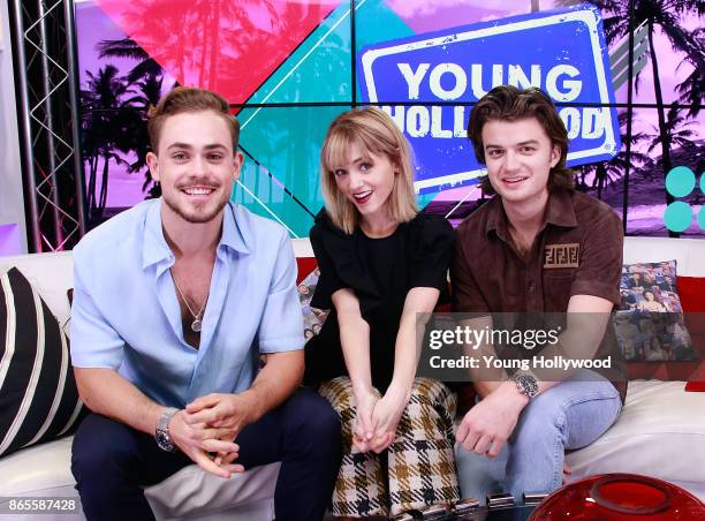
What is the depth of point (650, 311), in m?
2.102
